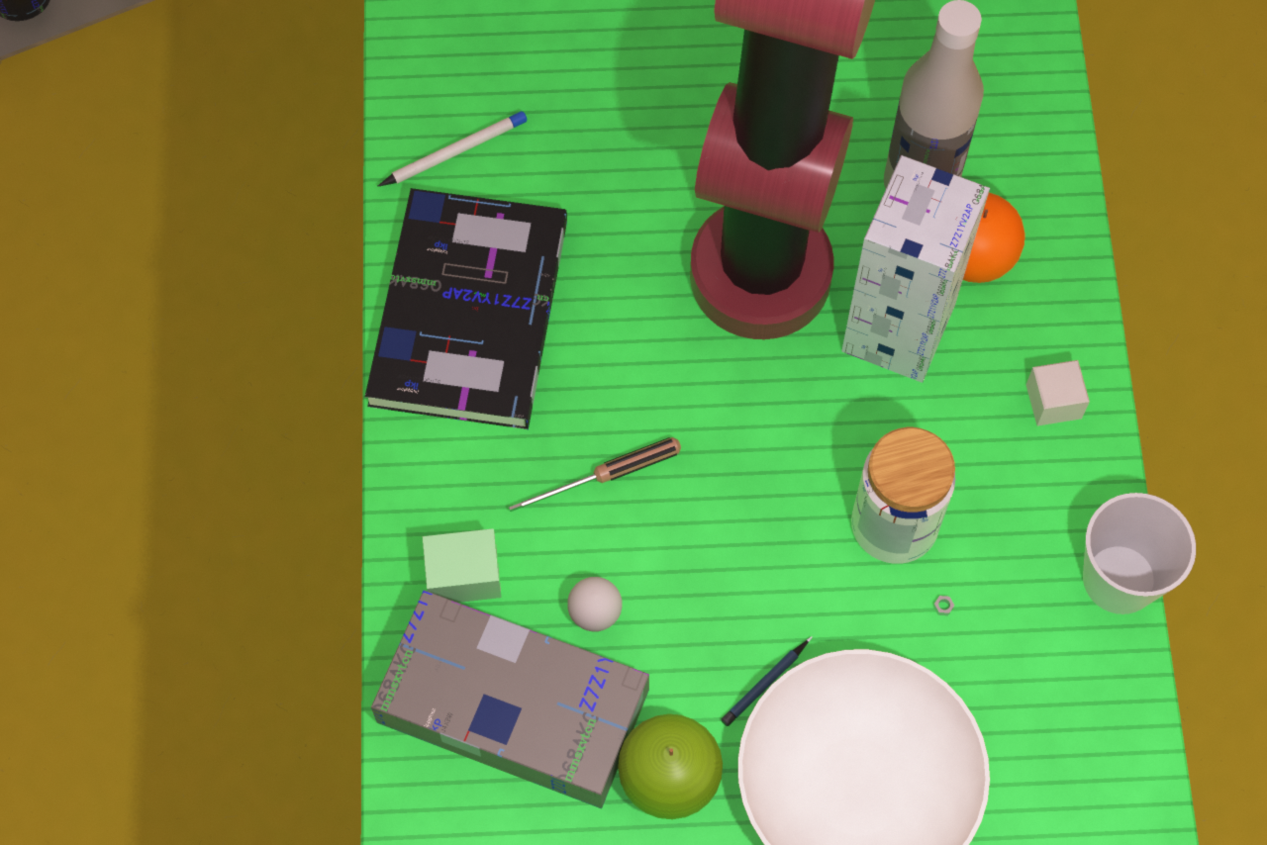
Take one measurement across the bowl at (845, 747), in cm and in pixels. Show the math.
True size ≈ 17.0 cm
Endpoints: (740, 747), (985, 747)
Size in pixels = 985 - 740 = 245 px
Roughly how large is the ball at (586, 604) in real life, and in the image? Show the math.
True size ≈ 3.8 cm
Endpoints: (567, 604), (621, 604)
Size in pixels = 621 - 567 = 54 px
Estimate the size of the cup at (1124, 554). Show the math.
True size ≈ 8.5 cm
Endpoints: (1083, 581), (1184, 516)
Size in pixels = sqrt((1184 - 1083)^2 + (581 - 516)^2) = 120 px
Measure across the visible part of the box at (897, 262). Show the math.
True size ≈ 7.5 cm
Endpoints: (863, 250), (960, 286)
Size in pixels = sqrt((960 - 863)^2 + (286 - 250)^2) = 103 px
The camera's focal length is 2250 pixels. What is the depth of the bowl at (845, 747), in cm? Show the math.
Distance = focal length * true size / size in pixels = 2250 * 17.0 / 245 = 156.1 cm
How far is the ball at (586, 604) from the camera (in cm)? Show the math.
Distance = focal length * true size / size in pixels = 2250 * 3.8 / 54 = 158.3 cm
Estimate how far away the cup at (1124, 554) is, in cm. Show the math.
Distance = focal length * true size / size in pixels = 2250 * 8.5 / 120 = 159.4 cm
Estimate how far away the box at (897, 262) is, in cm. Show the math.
Distance = focal length * true size / size in pixels = 2250 * 7.5 / 103 = 163.8 cm
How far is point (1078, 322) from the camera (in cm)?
174.3
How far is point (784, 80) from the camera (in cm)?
146.3
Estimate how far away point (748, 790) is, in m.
1.56
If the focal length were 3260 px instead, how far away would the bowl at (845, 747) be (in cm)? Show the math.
Distance = focal length * true size / size in pixels = 3260 * 17.0 / 245 = 226.2 cm
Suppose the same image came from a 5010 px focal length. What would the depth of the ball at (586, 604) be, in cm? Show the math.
Distance = focal length * true size / size in pixels = 5010 * 3.8 / 54 = 352.6 cm
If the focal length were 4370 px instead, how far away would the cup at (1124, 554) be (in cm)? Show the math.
Distance = focal length * true size / size in pixels = 4370 * 8.5 / 120 = 309.5 cm
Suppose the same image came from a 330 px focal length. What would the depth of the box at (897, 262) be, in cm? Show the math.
Distance = focal length * true size / size in pixels = 330 * 7.5 / 103 = 24.0 cm
